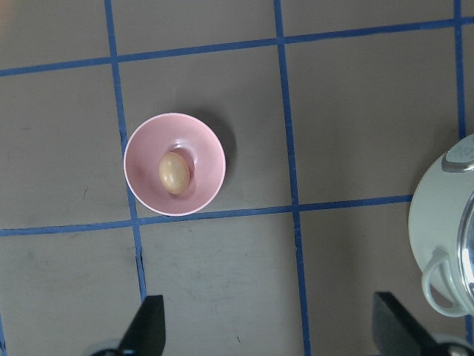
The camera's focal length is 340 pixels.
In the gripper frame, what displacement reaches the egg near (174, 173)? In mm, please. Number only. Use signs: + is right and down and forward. (-101, -33, 316)
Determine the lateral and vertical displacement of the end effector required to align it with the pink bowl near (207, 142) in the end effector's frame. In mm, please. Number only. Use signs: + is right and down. (-56, -75)
